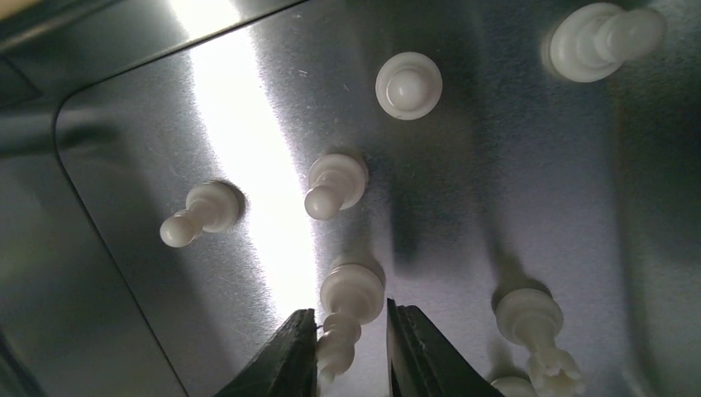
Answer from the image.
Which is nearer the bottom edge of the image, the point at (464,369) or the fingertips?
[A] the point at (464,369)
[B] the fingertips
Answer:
A
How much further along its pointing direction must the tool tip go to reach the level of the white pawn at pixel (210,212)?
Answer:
18mm.
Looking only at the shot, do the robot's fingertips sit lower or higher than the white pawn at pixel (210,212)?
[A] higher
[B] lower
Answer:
B
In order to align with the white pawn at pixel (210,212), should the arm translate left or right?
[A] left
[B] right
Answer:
A
